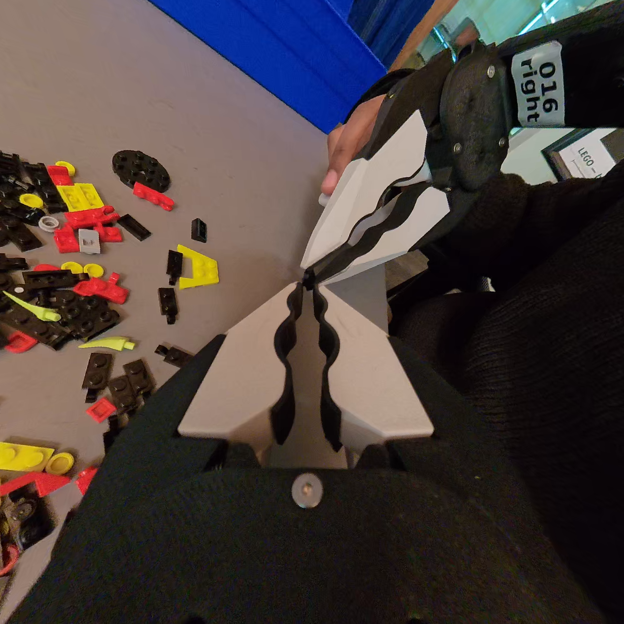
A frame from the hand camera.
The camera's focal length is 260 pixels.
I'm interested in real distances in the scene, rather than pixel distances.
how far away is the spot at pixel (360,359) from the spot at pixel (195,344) approximately 10.8cm
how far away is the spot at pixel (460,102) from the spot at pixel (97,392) approximately 23.5cm
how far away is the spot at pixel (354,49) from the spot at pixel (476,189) approximately 24.6cm
